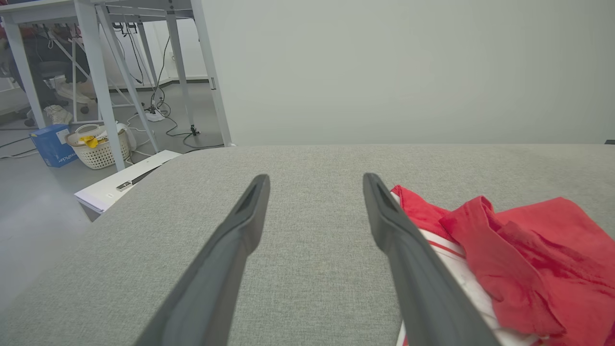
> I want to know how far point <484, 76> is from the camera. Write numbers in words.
twenty-one inches
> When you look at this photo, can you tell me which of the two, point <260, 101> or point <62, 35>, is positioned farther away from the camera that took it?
point <62, 35>
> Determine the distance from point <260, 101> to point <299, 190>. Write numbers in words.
thirteen inches
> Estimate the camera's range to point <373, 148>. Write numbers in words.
sixteen inches
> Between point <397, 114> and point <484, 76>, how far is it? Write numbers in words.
eight inches
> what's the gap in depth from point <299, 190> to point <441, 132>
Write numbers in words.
eleven inches
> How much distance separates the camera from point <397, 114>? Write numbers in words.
twenty-three inches
